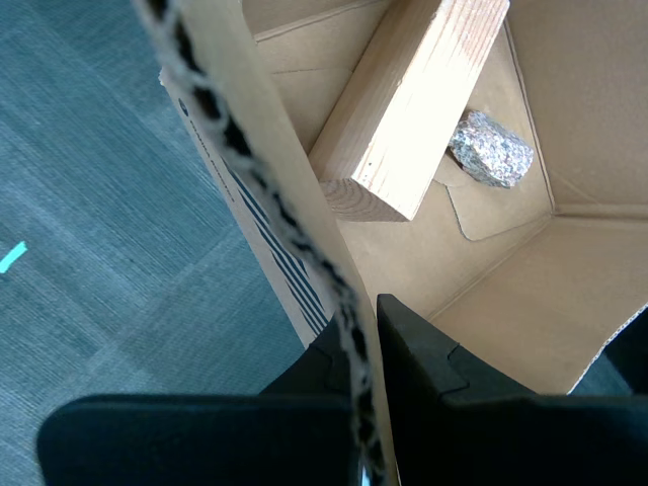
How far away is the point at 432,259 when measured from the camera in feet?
0.999

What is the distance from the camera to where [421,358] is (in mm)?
69

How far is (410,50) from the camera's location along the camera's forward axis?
0.624 ft

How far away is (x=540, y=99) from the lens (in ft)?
1.061

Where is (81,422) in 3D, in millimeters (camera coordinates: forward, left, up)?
(34, 22, -16)

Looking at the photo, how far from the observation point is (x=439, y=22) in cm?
19.1

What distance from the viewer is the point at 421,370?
0.216ft

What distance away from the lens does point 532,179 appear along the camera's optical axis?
34.5 cm

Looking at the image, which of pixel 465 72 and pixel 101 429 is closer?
pixel 101 429

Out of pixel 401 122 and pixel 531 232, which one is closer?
pixel 401 122

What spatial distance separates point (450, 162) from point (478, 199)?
0.152ft

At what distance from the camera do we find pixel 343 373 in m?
0.063

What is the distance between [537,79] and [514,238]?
130 mm

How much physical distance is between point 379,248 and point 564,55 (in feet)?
0.652

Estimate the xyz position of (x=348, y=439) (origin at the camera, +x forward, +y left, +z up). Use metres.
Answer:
(0.035, -0.001, -0.017)

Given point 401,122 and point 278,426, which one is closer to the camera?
point 278,426

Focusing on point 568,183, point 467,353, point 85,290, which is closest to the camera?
point 467,353

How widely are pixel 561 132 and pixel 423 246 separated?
15.2cm

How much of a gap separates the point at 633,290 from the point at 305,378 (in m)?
0.275

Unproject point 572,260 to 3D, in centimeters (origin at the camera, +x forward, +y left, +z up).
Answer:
(30.2, -18.2, -1.3)

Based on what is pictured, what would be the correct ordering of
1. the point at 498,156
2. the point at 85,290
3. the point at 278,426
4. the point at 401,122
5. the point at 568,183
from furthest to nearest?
the point at 568,183 → the point at 498,156 → the point at 85,290 → the point at 401,122 → the point at 278,426

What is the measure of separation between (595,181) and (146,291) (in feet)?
1.131

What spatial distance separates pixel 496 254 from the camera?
336 mm
